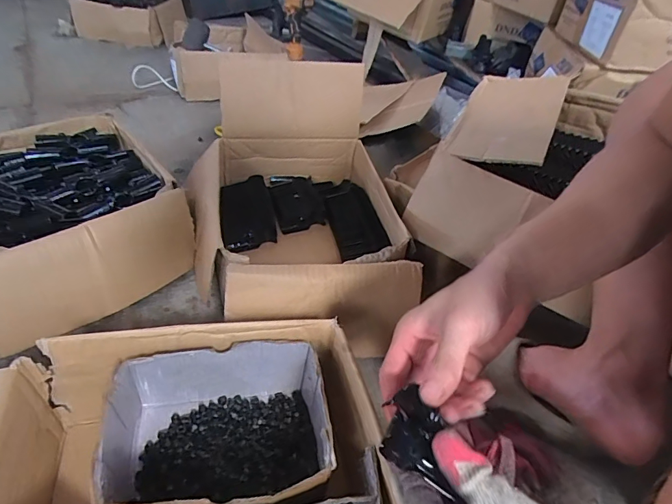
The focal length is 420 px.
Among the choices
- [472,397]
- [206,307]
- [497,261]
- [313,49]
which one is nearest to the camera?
[472,397]

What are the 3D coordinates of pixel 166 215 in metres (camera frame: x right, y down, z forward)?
(-0.260, -0.055, 0.632)

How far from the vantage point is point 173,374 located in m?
0.457

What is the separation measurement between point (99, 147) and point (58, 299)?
34.3 centimetres

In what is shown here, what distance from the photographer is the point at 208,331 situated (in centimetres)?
45.0

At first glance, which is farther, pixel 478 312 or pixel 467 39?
pixel 467 39

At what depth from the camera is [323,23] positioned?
1892 mm

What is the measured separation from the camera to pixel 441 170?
0.650 meters

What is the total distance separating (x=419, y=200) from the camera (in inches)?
26.13

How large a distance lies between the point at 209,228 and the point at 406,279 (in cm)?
30.3

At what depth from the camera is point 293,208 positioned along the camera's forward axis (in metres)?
0.756

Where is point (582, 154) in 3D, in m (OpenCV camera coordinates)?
(0.417, -0.166, 0.745)

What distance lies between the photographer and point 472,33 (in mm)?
1195

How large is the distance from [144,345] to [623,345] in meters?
0.519

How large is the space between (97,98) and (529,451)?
137.8cm

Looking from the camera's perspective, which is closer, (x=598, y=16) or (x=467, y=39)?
(x=598, y=16)

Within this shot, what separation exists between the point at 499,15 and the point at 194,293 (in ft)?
3.645

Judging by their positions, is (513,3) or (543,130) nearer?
(543,130)

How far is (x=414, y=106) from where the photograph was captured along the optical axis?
3.559 feet

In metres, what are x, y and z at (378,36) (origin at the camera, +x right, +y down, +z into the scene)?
(0.119, -0.624, 1.232)

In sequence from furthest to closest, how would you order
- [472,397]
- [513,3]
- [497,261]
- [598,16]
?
[513,3], [598,16], [497,261], [472,397]

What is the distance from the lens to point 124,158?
2.476 ft

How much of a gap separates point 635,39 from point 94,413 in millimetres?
1048
